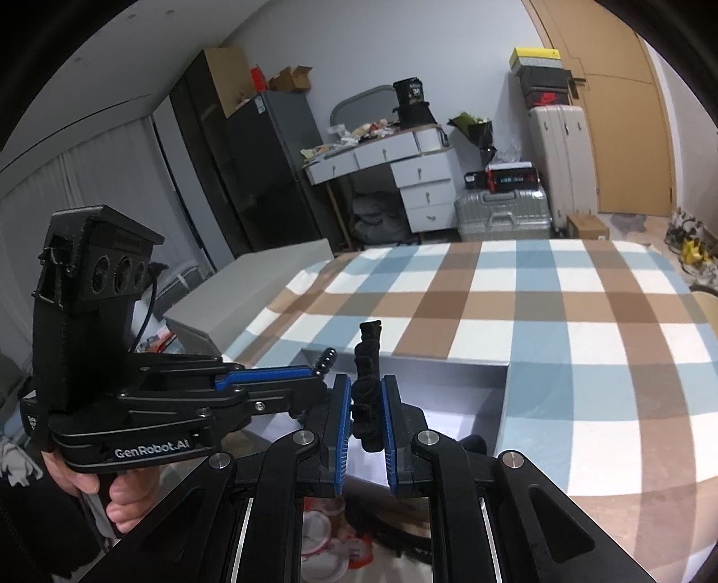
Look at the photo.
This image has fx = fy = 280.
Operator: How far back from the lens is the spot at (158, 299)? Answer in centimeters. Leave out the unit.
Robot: 127.8
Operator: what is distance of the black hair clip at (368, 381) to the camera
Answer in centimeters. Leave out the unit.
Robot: 11.7
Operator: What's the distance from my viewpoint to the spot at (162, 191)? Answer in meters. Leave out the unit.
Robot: 2.386
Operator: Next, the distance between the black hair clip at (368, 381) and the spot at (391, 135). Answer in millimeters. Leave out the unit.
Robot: 1610
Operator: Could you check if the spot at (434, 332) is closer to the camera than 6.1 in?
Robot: No.
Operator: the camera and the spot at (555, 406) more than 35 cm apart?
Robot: No.
